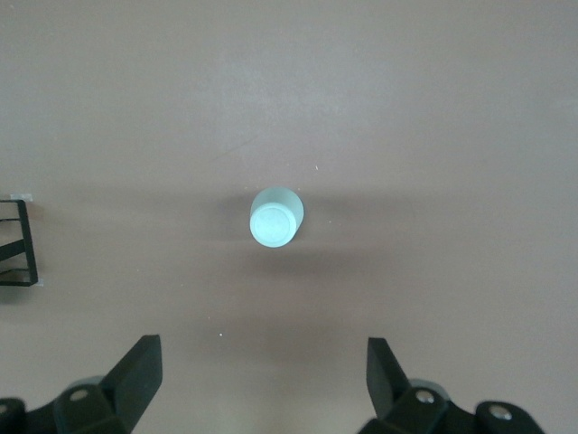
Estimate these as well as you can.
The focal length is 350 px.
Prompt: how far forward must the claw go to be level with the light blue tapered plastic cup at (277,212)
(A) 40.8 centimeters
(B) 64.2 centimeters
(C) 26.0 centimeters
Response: C

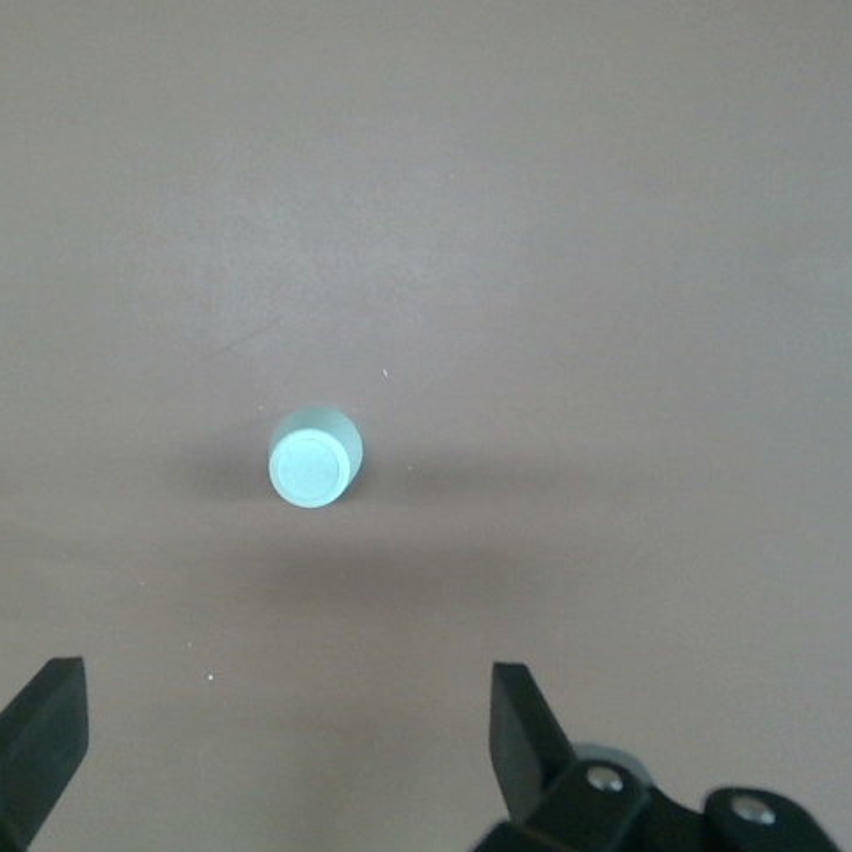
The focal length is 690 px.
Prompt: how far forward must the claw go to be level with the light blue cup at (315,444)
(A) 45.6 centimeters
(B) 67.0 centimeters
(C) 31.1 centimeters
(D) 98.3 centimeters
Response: C

